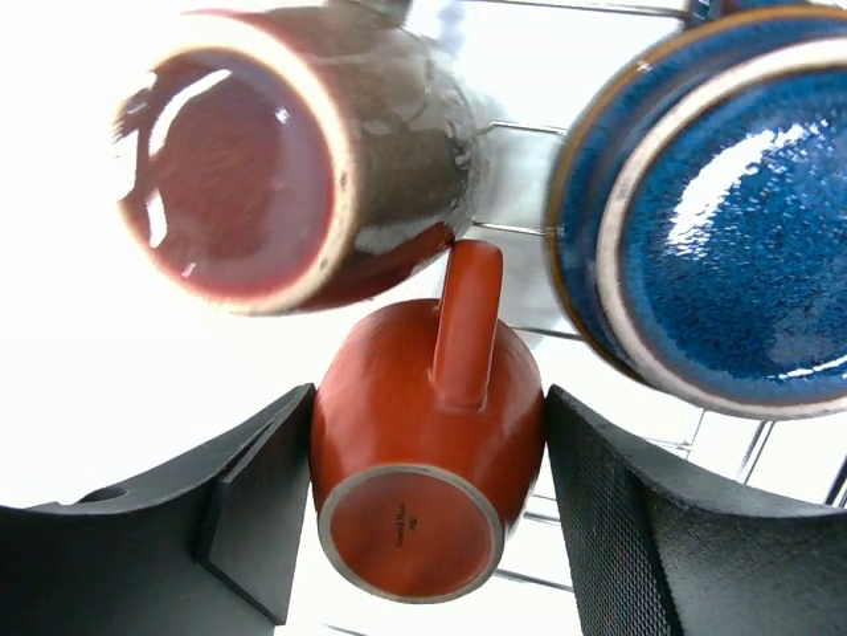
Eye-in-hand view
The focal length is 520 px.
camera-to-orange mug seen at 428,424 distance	4.2 inches
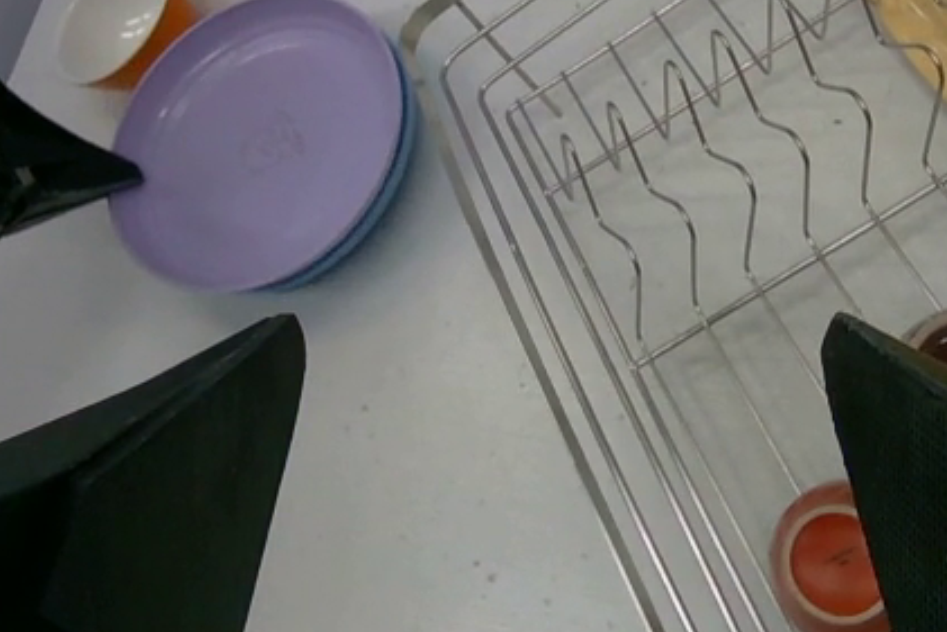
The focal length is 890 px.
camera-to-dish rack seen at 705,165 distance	18.3 inches
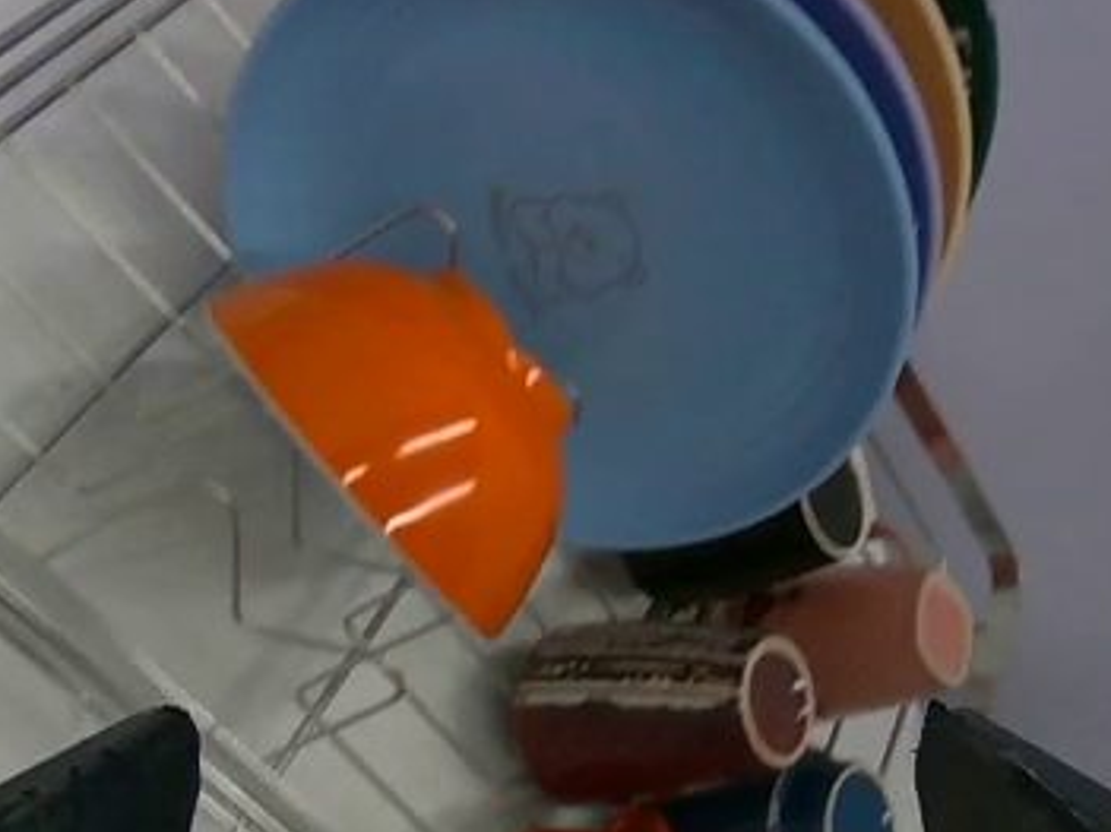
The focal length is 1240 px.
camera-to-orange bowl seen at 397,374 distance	11.3 inches
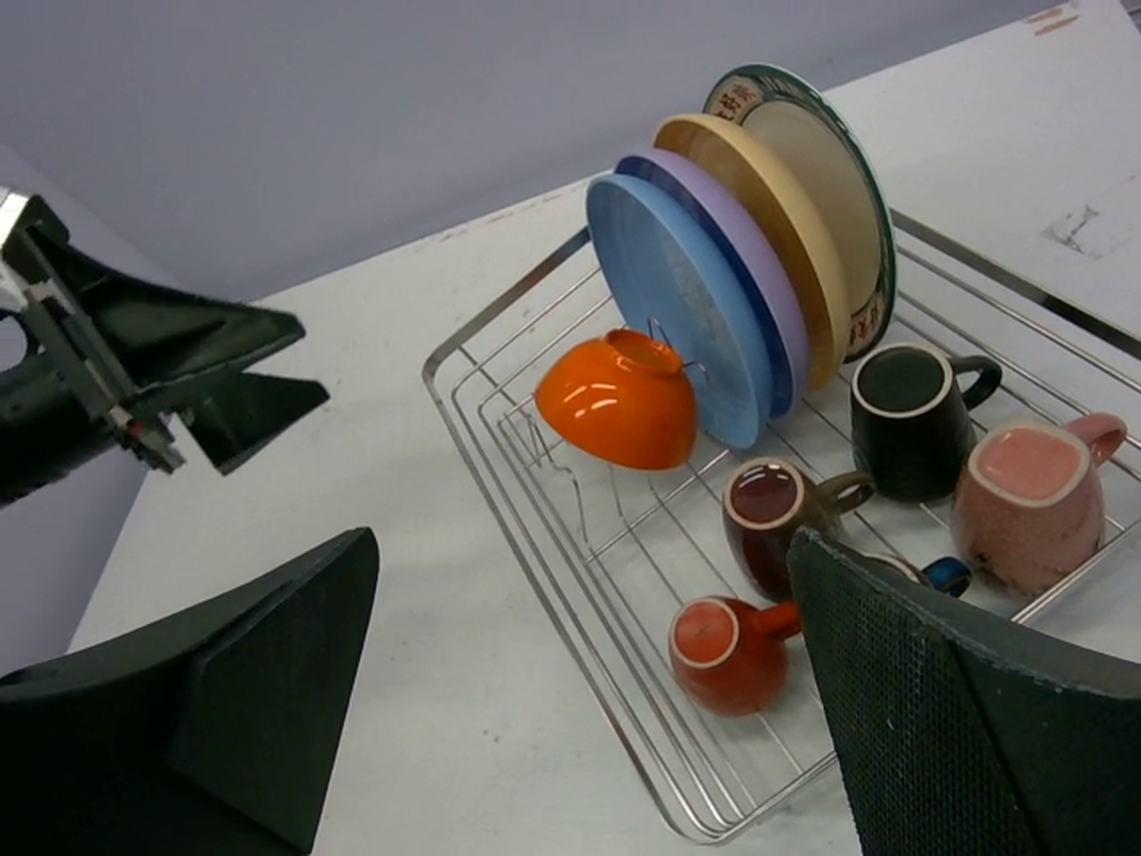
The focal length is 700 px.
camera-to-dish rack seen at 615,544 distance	20.4 inches
